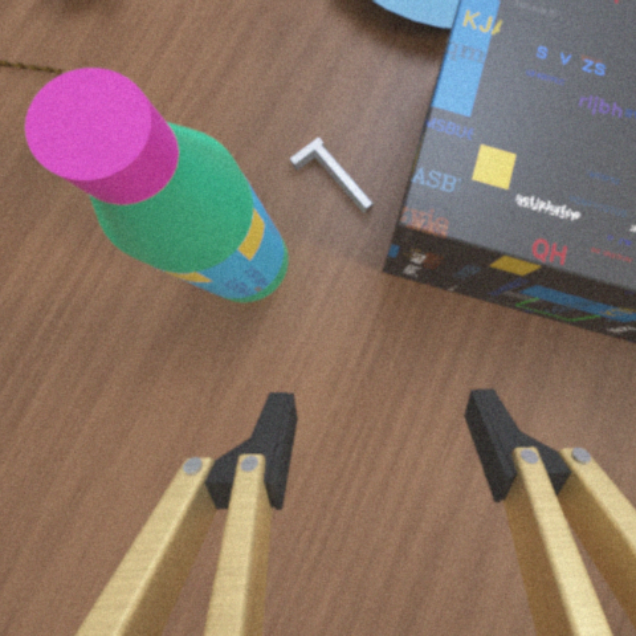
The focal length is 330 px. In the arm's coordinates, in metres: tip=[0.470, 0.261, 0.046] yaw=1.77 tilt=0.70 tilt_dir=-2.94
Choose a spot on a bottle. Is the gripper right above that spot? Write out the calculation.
Bottle: pixel (157, 184)
Spot straight below the gripper: (371, 385)
Error right in the picture: about -0.064 m
Error up in the picture: about 0.065 m
Picture right, in the arm's axes = (cos(yaw), sin(yaw)) = (cos(1.77), sin(1.77)) = (-0.198, 0.980)
Picture up, in the arm's axes = (-sin(yaw), cos(yaw)) = (-0.980, -0.198)
Move = error right * picture right + error up * picture up = -0.064 * (-0.198, 0.980) + 0.065 * (-0.980, -0.198) = (-0.051, -0.076) m
Target = tip + move = (0.470, 0.261) + (-0.051, -0.076) = (0.419, 0.185) m
Length of the move = sqrt((-0.051)^2 + (-0.076)^2) = 0.092 m
Lined up (within 0.02 m)? 0.092 >= 0.02, so no
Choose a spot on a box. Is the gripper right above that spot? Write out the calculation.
Box: pixel (610, 170)
Spot straight below the gripper: (371, 385)
Error right in the picture: about 0.094 m
Error up in the picture: about 0.091 m
Picture right, in the arm's axes = (cos(yaw), sin(yaw)) = (cos(1.77), sin(1.77)) = (-0.198, 0.980)
Picture up, in the arm's axes = (-sin(yaw), cos(yaw)) = (-0.980, -0.198)
Move = error right * picture right + error up * picture up = 0.094 * (-0.198, 0.980) + 0.091 * (-0.980, -0.198) = (-0.108, 0.074) m
Target = tip + move = (0.470, 0.261) + (-0.108, 0.074) = (0.362, 0.335) m
Length of the move = sqrt((-0.108)^2 + 0.074^2) = 0.131 m
Lined up (within 0.02 m)? 0.131 >= 0.02, so no
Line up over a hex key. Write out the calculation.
Hex key: pixel (334, 171)
Spot straight below the gripper: (371, 385)
Error right in the picture: about -0.022 m
Error up in the picture: about 0.129 m
Picture right, in the arm's axes = (cos(yaw), sin(yaw)) = (cos(1.77), sin(1.77)) = (-0.198, 0.980)
Picture up, in the arm's axes = (-sin(yaw), cos(yaw)) = (-0.980, -0.198)
Move = error right * picture right + error up * picture up = -0.022 * (-0.198, 0.980) + 0.129 * (-0.980, -0.198) = (-0.122, -0.047) m
Target = tip + move = (0.470, 0.261) + (-0.122, -0.047) = (0.348, 0.214) m
Length of the move = sqrt((-0.122)^2 + (-0.047)^2) = 0.131 m
Lined up to begin with (within 0.02 m)? 0.131 >= 0.02, so no
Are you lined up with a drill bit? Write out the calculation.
Drill bit: pixel (7, 64)
Spot straight below the gripper: (371, 385)
Error right in the picture: about -0.224 m
Error up in the picture: about 0.199 m
Picture right, in the arm's axes = (cos(yaw), sin(yaw)) = (cos(1.77), sin(1.77)) = (-0.198, 0.980)
Picture up, in the arm's axes = (-sin(yaw), cos(yaw)) = (-0.980, -0.198)
Move = error right * picture right + error up * picture up = -0.224 * (-0.198, 0.980) + 0.199 * (-0.980, -0.198) = (-0.151, -0.259) m
Target = tip + move = (0.470, 0.261) + (-0.151, -0.259) = (0.319, 0.002) m
Length of the move = sqrt((-0.151)^2 + (-0.259)^2) = 0.300 m
Lined up (within 0.02 m)? 0.300 >= 0.02, so no
